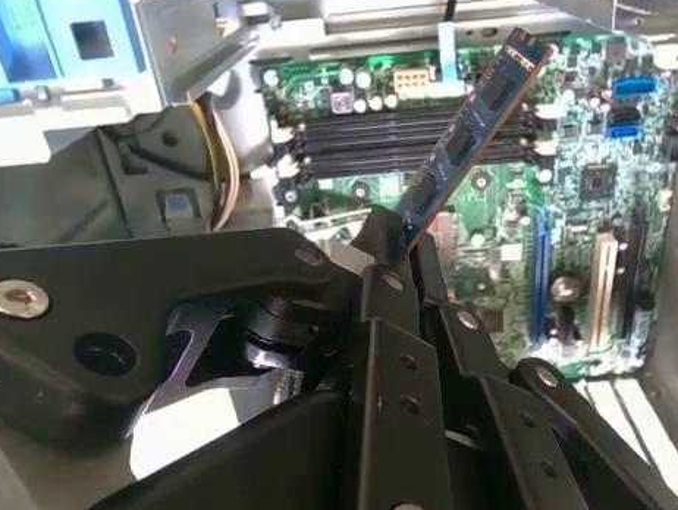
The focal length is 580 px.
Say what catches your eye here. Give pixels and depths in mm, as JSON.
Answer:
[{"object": "ram", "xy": [473, 133], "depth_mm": 136}, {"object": "green motherboard", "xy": [495, 249], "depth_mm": 376}]

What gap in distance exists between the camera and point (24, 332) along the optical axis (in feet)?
0.222

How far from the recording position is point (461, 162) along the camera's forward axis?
0.451 feet

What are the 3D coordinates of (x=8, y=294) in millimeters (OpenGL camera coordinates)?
(-39, -5, -71)

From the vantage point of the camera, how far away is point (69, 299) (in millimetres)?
75

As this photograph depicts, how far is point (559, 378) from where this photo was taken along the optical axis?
0.115 m

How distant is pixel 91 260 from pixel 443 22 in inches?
10.55

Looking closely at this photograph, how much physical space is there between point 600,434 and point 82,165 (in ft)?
1.060

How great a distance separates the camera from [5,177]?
0.258 metres

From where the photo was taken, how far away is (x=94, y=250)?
0.085m

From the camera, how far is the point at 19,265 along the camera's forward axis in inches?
3.00

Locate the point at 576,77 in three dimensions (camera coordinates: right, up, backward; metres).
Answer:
(0.134, 0.100, -0.320)

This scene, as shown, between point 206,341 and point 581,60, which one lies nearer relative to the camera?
point 206,341

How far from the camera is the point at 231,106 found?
353 mm

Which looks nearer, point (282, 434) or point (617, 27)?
point (282, 434)

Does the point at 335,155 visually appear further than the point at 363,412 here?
Yes

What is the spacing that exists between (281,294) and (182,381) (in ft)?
0.074

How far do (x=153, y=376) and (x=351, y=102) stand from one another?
0.913 feet
